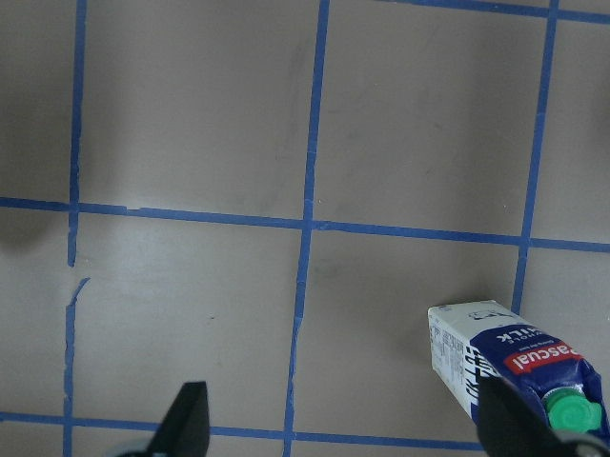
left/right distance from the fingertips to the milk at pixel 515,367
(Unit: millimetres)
Right 139 millimetres

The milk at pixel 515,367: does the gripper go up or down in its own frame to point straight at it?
Down

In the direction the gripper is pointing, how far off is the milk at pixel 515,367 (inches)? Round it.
~6 inches

